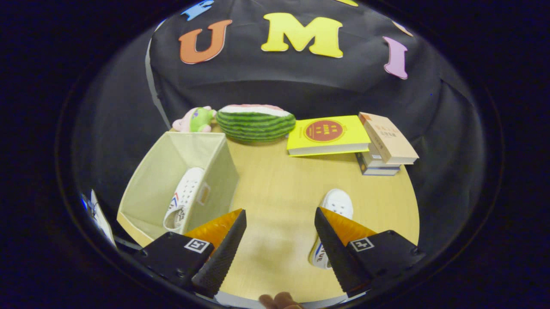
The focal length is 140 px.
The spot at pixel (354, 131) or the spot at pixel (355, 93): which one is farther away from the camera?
The spot at pixel (355, 93) is further.
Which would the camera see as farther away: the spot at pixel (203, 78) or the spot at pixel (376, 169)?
Farther: the spot at pixel (203, 78)
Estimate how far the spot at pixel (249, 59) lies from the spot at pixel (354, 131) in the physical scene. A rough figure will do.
Just about 55cm.
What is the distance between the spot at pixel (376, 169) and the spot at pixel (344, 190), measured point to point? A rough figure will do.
Looks like 14cm.
